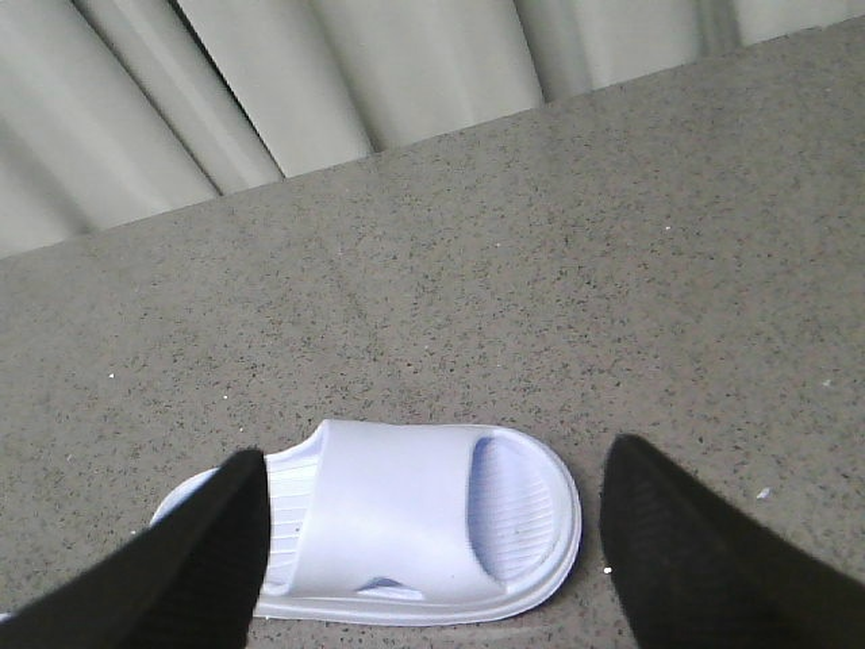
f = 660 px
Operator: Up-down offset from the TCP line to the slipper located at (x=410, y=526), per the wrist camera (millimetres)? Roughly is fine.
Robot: Nudge it 126 millimetres down.
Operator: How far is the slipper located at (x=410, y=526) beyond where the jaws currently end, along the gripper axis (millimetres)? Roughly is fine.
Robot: 149 millimetres along the approach axis.
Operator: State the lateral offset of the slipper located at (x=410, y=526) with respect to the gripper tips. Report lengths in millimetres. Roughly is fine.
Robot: From here, 11 millimetres to the left.
